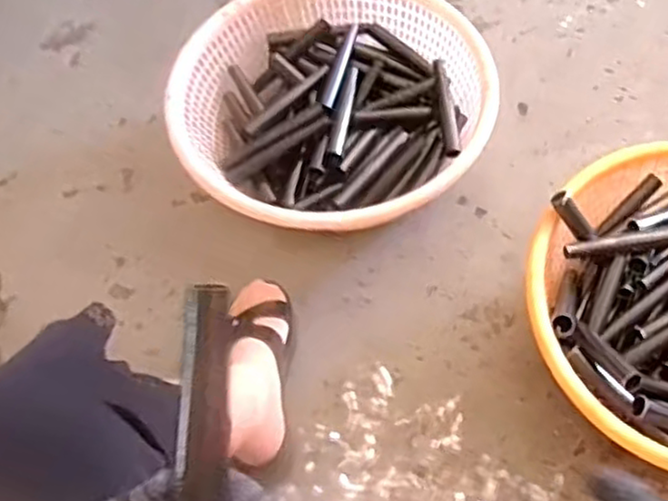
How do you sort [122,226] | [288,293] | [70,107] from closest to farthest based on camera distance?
[288,293]
[122,226]
[70,107]

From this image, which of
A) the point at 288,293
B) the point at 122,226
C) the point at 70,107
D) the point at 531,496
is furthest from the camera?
the point at 70,107

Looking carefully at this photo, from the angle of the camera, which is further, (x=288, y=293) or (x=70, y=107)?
(x=70, y=107)

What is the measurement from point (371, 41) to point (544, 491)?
2.142 feet

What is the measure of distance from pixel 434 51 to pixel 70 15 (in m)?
0.574

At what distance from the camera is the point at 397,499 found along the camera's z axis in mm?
758

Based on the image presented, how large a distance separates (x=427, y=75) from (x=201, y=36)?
301 mm

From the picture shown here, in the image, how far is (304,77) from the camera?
0.990 metres

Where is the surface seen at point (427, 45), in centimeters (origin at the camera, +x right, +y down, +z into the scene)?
(13.7, -29.4, 98.9)

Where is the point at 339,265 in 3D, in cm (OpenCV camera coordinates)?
(1.5, 1.9, 92.7)

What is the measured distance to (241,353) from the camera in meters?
0.779

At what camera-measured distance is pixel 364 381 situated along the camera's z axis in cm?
84.9

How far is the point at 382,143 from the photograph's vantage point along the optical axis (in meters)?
0.933

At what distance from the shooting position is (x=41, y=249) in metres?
1.004

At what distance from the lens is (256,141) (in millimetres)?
951

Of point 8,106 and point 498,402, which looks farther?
point 8,106

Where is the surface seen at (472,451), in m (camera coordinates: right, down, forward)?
(0.163, 0.233, 0.803)

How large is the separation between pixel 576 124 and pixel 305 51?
402mm

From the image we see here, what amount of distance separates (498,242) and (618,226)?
0.160 meters

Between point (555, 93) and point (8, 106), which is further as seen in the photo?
point (8, 106)

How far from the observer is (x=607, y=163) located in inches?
31.66

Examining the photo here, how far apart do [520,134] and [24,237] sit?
2.202 feet

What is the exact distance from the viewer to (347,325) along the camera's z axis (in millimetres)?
887
